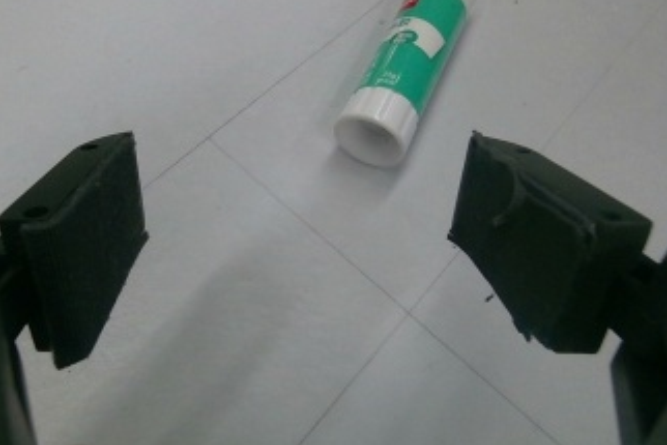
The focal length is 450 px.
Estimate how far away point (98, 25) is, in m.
0.19
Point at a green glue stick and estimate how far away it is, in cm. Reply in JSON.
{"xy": [378, 123], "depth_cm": 14.3}
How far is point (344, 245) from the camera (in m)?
0.15
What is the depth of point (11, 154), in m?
0.16
